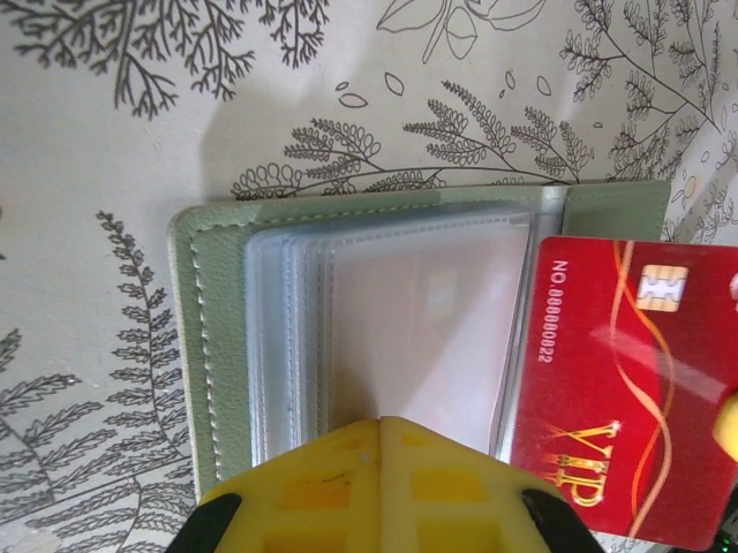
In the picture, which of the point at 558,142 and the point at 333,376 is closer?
the point at 333,376

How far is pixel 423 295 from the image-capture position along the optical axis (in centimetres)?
9.2

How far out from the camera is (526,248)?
11.1 centimetres

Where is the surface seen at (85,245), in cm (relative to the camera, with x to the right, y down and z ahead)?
(-4.3, -0.5, 6.7)

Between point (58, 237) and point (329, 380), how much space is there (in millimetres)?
49

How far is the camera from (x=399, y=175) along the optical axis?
3.81 inches

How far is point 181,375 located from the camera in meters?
0.082

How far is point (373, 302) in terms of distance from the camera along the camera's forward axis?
3.32 inches

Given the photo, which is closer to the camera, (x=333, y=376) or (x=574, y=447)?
(x=333, y=376)

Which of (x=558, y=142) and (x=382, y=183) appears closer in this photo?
(x=382, y=183)

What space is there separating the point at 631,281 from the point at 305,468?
0.276 ft

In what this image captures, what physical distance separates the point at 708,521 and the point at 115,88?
0.156 m

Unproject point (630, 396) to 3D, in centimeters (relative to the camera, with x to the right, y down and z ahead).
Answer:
(6.4, 3.0, 11.1)

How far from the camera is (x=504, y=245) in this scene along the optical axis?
10.3 centimetres

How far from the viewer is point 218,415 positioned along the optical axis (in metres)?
0.084

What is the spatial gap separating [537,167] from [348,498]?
0.098 m

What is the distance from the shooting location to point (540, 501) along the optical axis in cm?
6.1
